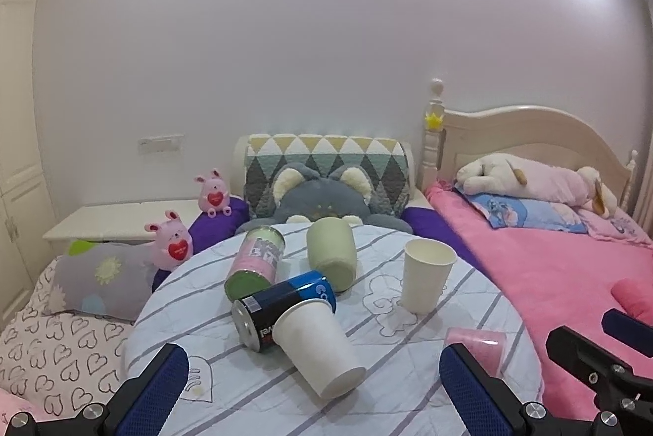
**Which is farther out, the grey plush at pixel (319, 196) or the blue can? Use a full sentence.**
From the camera's viewpoint, the farther of the grey plush at pixel (319, 196) and the blue can is the grey plush.

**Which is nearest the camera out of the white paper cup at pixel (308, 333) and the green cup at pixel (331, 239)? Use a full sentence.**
Of the white paper cup at pixel (308, 333) and the green cup at pixel (331, 239), nearest the camera position is the white paper cup.

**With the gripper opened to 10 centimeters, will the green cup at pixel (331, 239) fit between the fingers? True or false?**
True.

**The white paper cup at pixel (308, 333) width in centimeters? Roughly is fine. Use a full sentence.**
The true width of the white paper cup at pixel (308, 333) is 6 centimeters.

